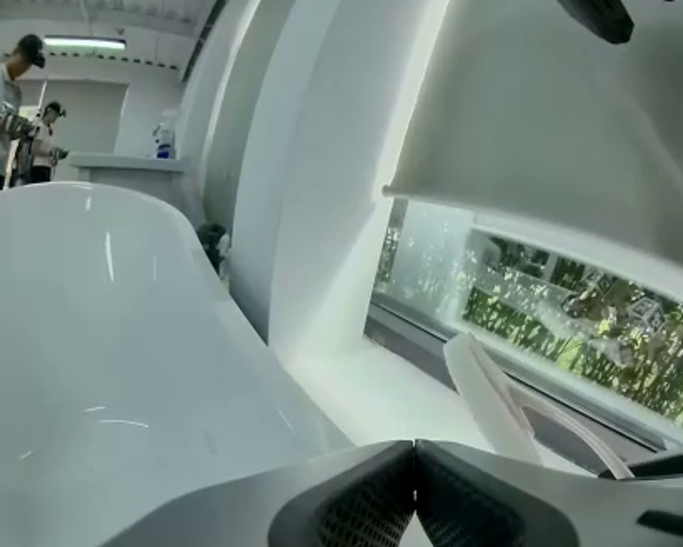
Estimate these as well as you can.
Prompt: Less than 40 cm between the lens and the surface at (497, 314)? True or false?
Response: False.

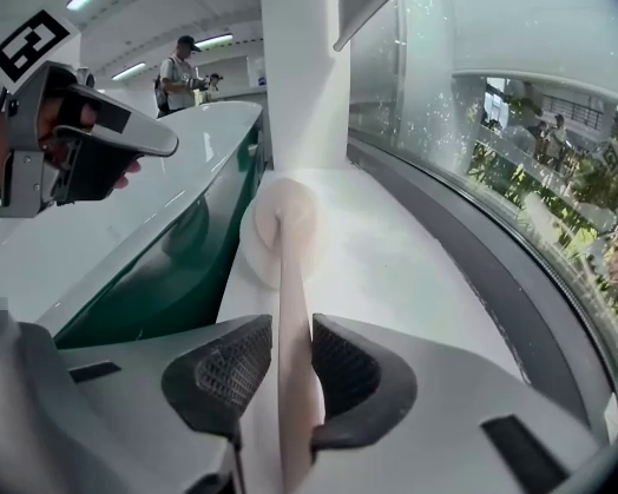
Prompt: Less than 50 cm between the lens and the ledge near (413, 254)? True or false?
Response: True.

